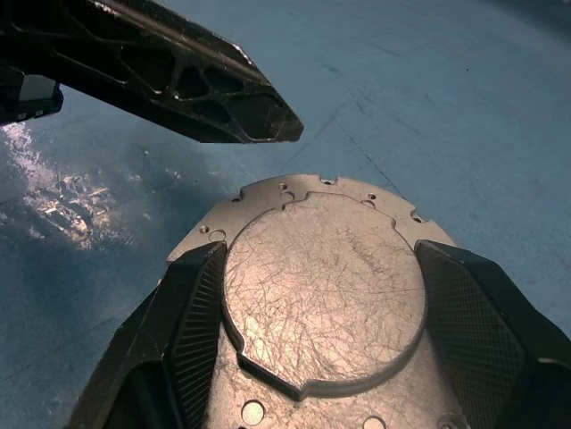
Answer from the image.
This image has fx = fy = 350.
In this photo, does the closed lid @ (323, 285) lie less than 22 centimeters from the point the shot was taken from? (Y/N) Y
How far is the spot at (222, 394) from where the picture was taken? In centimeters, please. 8.0 centimeters
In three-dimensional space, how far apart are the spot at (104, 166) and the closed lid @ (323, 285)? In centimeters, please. 12.8 centimeters
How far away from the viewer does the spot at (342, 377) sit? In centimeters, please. 7.9 centimeters
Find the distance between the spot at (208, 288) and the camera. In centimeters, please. 8.4 centimeters
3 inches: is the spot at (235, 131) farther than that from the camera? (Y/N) Y
